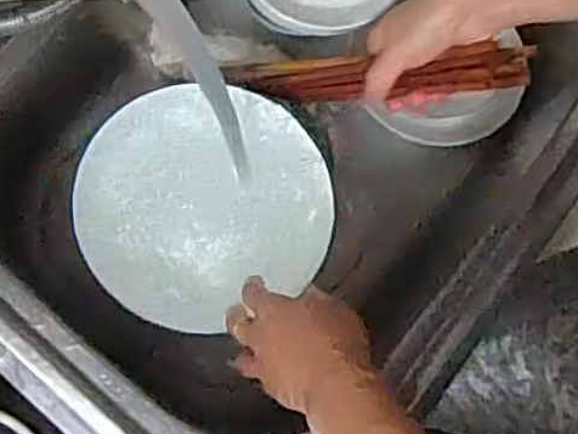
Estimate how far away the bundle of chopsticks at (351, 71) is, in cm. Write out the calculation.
Endpoints: (226, 81), (535, 53)
Actual span ≈ 22.6 cm
Span in the image = √((535 − 226)² + (81 − 53)²) = 310 px
Focal length ≈ 760 px
Distance from the camera = focal length × actual span ÷ span in the image = 760 × 22.6 ÷ 310 = 55.4 cm
